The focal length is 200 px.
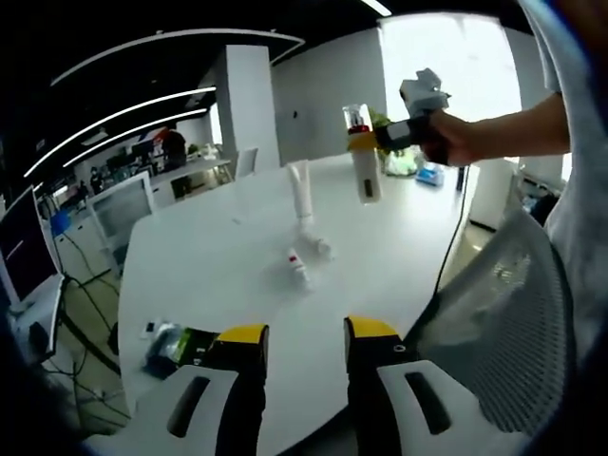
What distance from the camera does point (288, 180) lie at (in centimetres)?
103.4

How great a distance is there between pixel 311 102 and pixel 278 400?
3.499m

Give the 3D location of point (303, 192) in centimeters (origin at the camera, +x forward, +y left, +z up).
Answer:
(51.7, 1.1, 9.2)

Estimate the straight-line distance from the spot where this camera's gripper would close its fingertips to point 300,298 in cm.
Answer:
22.4

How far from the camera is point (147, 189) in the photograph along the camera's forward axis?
86.8 cm

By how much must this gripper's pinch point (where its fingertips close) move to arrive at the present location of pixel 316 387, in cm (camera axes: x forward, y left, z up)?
(7.1, -1.4, -14.9)

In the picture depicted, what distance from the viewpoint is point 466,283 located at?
23.1 centimetres

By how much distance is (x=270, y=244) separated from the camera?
501mm

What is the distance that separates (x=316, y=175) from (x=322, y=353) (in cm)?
95.8

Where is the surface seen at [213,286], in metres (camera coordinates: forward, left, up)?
(0.374, 0.196, -0.121)

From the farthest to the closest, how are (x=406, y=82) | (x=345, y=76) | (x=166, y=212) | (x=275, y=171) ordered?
1. (x=345, y=76)
2. (x=275, y=171)
3. (x=166, y=212)
4. (x=406, y=82)

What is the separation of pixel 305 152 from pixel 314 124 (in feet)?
1.768

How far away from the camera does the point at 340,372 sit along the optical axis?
8.26 inches

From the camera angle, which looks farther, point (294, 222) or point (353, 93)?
point (353, 93)

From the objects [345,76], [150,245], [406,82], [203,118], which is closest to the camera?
[406,82]

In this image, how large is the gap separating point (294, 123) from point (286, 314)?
3.575m

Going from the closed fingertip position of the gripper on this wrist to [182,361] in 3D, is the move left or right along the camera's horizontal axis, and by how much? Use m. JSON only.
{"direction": "left", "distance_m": 0.191}

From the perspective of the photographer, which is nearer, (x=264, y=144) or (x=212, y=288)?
(x=212, y=288)

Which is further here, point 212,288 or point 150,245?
point 150,245

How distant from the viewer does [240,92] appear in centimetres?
231.9

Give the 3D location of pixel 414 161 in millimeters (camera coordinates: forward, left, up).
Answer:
(1124, -691, 432)

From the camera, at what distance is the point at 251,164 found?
6.378 feet

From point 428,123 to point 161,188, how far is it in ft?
7.929

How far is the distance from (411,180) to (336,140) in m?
2.229

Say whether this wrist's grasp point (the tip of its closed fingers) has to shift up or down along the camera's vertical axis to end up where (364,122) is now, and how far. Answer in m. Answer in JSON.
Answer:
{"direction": "up", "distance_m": 0.214}

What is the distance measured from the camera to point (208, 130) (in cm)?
479.8

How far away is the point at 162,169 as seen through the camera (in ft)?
9.653
